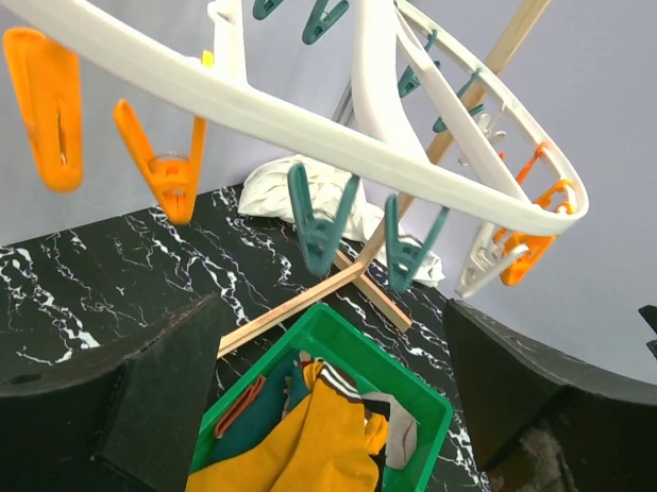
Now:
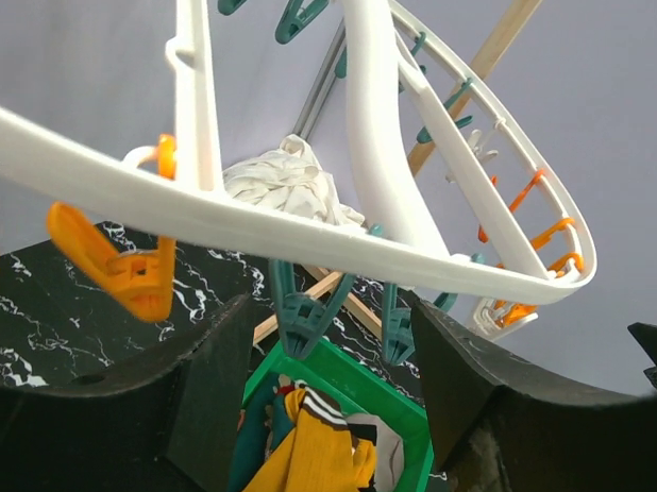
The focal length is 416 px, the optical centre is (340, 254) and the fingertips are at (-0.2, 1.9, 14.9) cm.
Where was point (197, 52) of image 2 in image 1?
[231, 13]
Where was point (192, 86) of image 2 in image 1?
[227, 31]
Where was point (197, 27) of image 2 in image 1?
[232, 1]
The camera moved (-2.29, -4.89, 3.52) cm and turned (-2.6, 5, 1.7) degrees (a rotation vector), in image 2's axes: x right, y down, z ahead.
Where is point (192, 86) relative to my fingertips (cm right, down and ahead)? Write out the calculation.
In image 1: (227, 31)
Lens distortion: small
Corrected for the turn = (227, 31) rotated by (2.6, -5, -1.7) degrees = (176, 3)
Shift in y = 3 - 86 = -83 px
Pixels from centre = 3 - 254 = -251 px
Depth = (focal length · move down - pixels from centre · move ahead) / shift = (416 · (-4.89) - (-251) · 3.52) / (-83) = (-2034.24 - (-883.52)) / (-83) = -1150.72 / (-83) = 13.9 cm
Right of the camera = (x - centre x) · depth / focal length = (192 - 340) · 13.9 / 416 = -4.9 cm
Down from the camera = (y - centre y) · depth / focal length = (86 - 254) · 13.9 / 416 = -5.6 cm
From the fingertips = (right, down, depth) - fingertips = (-4.9, -5.6, 13.9) - (-0.2, 1.9, 14.9) = (-4.7, -7.5, -1.0) cm
Would the fingertips close on that exact spot? no
